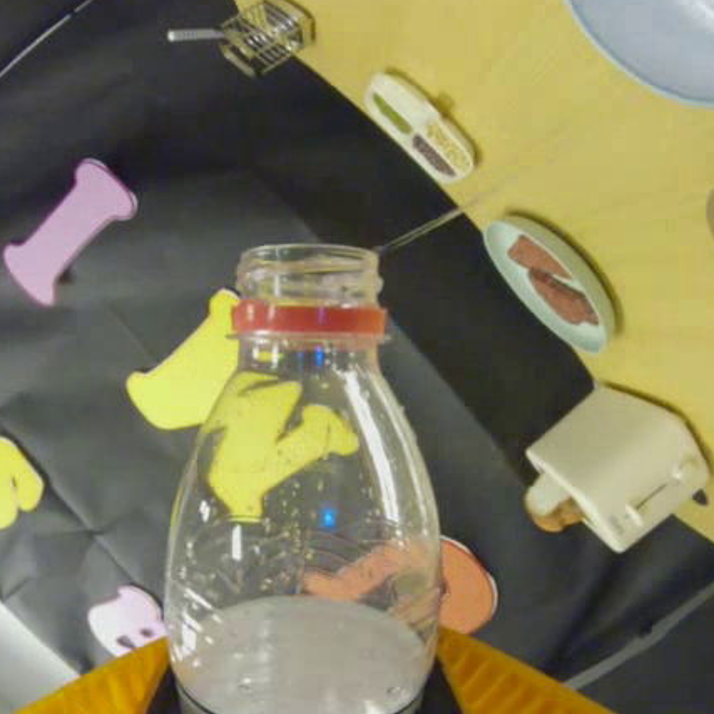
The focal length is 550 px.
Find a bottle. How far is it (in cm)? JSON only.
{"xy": [303, 545], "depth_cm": 8.9}
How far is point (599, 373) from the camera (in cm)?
76.7
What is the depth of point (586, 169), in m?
0.350
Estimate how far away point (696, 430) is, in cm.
53.0
